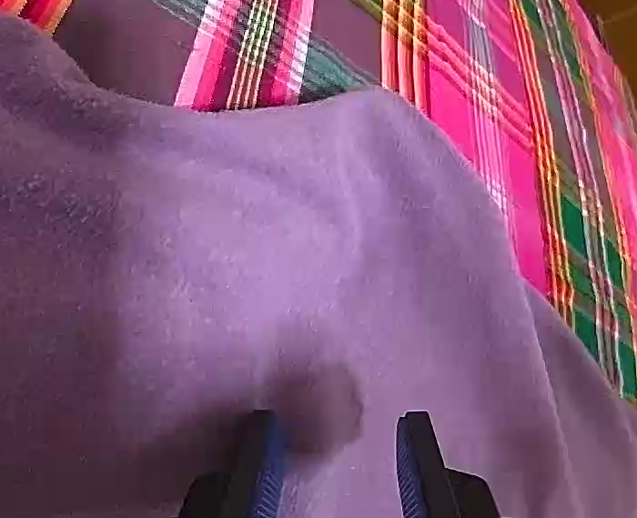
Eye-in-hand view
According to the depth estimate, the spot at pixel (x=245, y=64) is 15.9 cm from the camera.
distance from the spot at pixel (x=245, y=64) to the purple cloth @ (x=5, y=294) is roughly 10.3 cm
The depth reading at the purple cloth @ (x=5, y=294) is 8.5 cm.
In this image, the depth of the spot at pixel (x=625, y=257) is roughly 38.4 cm.
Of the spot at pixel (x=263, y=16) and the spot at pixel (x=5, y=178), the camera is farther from the spot at pixel (x=263, y=16).
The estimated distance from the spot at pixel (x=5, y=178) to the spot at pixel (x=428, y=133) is 11.6 cm.
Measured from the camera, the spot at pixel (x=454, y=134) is 23.4 cm away.
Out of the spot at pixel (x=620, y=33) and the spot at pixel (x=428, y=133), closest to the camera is the spot at pixel (x=428, y=133).
